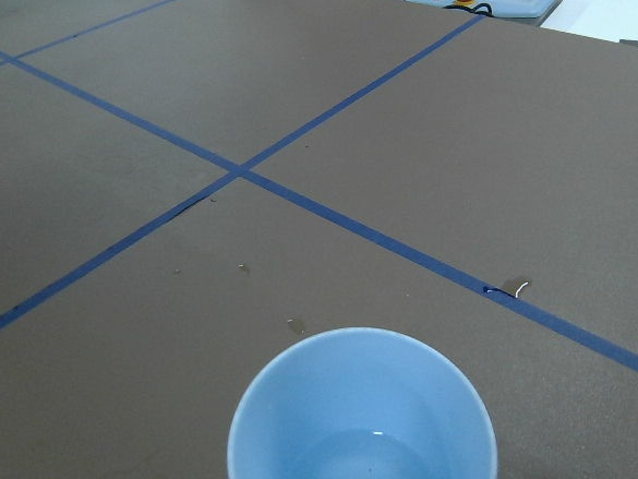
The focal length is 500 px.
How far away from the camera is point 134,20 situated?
0.674 metres

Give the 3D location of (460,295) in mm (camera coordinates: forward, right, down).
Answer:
(289, 82, 32)

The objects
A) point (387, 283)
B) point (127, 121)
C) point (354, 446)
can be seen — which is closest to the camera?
point (354, 446)

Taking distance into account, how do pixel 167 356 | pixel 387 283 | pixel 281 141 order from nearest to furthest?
1. pixel 167 356
2. pixel 387 283
3. pixel 281 141

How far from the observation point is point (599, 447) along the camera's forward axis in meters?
0.220

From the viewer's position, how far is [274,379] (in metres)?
0.166

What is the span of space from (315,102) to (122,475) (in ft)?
1.152

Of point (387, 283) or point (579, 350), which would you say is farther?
point (387, 283)

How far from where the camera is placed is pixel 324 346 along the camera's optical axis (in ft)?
0.563

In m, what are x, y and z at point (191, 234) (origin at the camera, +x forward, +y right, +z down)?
(0.343, -0.087, -0.004)

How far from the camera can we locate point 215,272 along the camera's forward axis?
1.035 ft

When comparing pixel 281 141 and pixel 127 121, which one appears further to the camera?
pixel 127 121

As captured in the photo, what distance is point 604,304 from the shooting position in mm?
278

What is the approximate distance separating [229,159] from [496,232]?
21.4 cm

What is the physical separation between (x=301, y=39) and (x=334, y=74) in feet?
0.342

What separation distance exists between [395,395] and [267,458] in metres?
0.051

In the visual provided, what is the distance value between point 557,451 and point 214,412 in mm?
158

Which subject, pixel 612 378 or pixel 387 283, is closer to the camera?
pixel 612 378

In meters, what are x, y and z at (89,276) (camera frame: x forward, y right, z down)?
(0.319, -0.145, 0.023)

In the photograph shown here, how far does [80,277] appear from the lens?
1.046 ft

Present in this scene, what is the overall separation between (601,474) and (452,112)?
1.023 ft

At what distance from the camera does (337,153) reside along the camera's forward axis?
1.332ft

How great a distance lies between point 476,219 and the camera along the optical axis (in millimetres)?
336
